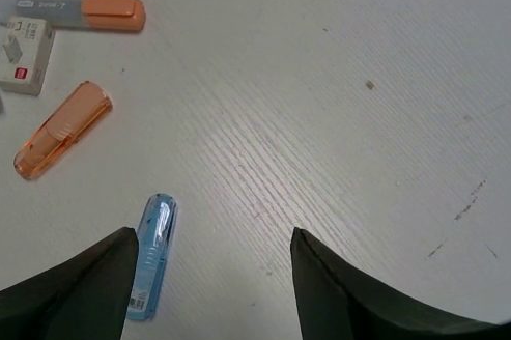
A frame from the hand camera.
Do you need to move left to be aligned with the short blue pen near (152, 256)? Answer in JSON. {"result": true}
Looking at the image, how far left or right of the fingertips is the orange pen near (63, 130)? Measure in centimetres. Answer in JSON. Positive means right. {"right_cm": -11.5}
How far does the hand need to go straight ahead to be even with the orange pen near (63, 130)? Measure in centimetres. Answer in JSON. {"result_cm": 13.7}
